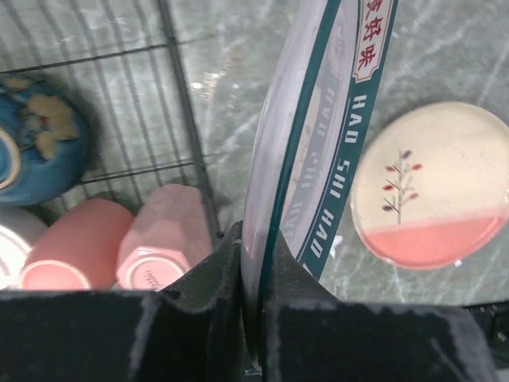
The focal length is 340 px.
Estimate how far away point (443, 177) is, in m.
0.406
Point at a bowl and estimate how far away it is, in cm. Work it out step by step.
Location: (14, 134)
Edge pixels: (14, 74), (14, 204)
Size in pixels = 204 − 74 = 130 px
True size ≈ 11.4 cm
Depth = focal length × true size ÷ size in pixels = 340 × 11.4 ÷ 130 = 29.8 cm
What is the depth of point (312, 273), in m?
0.210
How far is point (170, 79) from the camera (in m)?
0.349
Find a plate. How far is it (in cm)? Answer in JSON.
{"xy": [438, 183], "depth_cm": 40.8}
